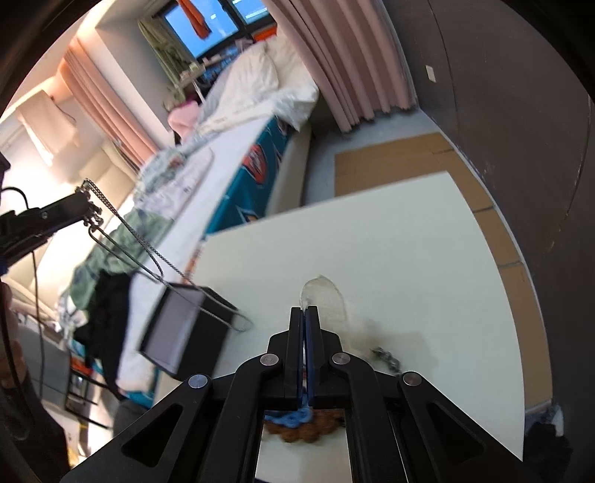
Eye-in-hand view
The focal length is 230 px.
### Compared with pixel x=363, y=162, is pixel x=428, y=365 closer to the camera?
yes

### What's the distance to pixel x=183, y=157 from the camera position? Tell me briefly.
Roughly 1.148 meters from the viewpoint.

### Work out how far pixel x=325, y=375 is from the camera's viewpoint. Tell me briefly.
Around 0.074 meters.

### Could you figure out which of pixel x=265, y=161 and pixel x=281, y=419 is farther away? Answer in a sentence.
Pixel x=265, y=161 is the farther one.

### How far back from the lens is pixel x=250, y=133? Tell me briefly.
About 0.824 meters.

